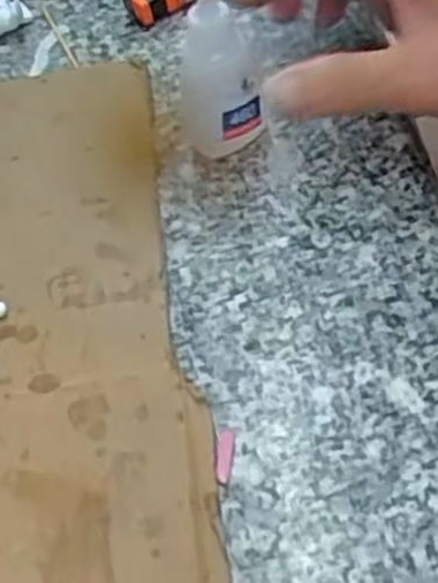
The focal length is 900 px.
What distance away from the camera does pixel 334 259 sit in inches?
12.77

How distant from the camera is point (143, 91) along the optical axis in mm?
389

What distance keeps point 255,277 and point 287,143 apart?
0.068 meters

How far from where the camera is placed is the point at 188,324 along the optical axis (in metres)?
0.316

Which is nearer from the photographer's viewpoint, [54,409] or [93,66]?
[54,409]

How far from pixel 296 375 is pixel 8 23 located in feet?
0.778

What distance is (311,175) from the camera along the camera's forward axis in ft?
1.146

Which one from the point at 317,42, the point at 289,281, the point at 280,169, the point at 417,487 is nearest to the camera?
the point at 417,487

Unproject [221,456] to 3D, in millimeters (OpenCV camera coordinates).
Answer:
(1, 51, 283)

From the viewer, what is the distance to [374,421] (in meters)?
0.285

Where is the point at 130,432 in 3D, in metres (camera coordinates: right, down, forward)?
(-0.028, 0.045, 0.288)

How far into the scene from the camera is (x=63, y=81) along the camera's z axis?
1.292 feet

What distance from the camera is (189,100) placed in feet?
1.080

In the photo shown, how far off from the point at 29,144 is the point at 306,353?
154mm

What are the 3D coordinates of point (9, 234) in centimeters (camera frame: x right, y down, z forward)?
(-8.1, -2.2, 34.5)

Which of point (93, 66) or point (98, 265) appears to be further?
point (93, 66)

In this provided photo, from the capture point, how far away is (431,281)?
313 millimetres

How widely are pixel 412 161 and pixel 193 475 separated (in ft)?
0.500

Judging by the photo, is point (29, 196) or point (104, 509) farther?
point (29, 196)

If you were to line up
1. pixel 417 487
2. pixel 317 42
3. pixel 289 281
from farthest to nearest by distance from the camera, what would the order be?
pixel 317 42
pixel 289 281
pixel 417 487

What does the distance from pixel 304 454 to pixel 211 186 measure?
12.0cm

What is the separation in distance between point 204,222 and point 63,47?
13.3 cm

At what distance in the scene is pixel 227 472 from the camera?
0.280m
